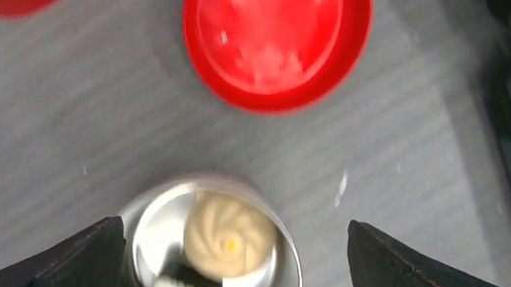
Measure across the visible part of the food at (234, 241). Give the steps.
Physical span ≈ 5.5 cm
Endpoints: (186, 222), (268, 255)
Apparent span = √((268 − 186)² + (255 − 222)²) = 88 px
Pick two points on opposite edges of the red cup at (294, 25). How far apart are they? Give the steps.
Physical span ≈ 11.1 cm
Endpoints: (183, 25), (369, 25)
Apparent span = 369 − 183 = 186 px
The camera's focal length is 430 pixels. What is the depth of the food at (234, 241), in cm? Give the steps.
Distance from the camera = focal length × physical span ÷ apparent span = 430 × 5.5 ÷ 88 = 26.9 cm
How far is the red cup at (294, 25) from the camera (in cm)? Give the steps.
Distance from the camera = focal length × physical span ÷ apparent span = 430 × 11.1 ÷ 186 = 25.7 cm
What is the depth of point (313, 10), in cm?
26.3
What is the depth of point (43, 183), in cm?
29.0
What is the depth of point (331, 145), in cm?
29.3
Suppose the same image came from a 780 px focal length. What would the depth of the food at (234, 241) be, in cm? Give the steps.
Distance from the camera = focal length × physical span ÷ apparent span = 780 × 5.5 ÷ 88 = 48.8 cm
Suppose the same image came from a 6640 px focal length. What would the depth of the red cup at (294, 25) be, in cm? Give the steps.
Distance from the camera = focal length × physical span ÷ apparent span = 6640 × 11.1 ÷ 186 = 396.3 cm
